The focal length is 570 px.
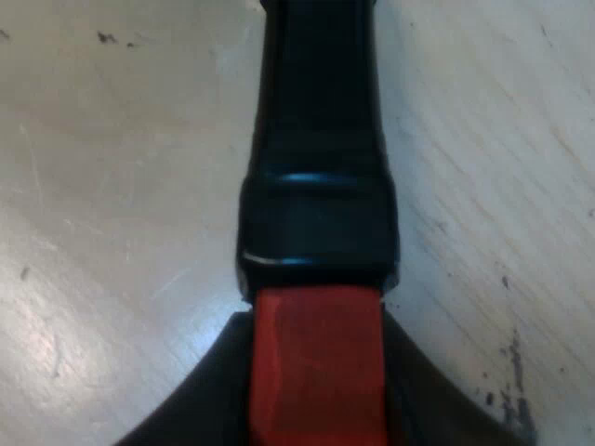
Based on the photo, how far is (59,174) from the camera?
0.446 ft

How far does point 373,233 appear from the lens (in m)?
0.091

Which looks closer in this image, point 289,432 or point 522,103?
point 289,432

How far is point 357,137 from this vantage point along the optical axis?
98 mm

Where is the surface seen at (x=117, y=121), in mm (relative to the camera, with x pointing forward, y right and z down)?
(140, -46, -27)

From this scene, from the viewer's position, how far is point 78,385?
0.410 ft

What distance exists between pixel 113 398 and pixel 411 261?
2.90 inches

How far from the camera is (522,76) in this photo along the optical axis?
148 mm

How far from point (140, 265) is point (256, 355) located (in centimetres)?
5.5

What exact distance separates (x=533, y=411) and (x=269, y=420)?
2.88 inches

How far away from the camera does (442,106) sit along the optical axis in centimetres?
14.5

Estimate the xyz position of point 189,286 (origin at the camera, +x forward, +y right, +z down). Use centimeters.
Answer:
(13.1, -2.7, 1.2)

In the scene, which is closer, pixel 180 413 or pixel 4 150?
pixel 180 413

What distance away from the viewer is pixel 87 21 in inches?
5.74

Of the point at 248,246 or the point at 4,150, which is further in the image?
the point at 4,150

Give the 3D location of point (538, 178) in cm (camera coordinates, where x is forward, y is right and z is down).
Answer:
(14.1, 5.8, -1.3)

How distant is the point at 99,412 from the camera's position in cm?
12.4

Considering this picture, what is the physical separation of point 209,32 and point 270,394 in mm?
100

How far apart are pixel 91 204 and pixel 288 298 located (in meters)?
0.068

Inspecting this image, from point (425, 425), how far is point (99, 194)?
9.6 cm

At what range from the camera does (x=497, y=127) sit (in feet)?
0.473
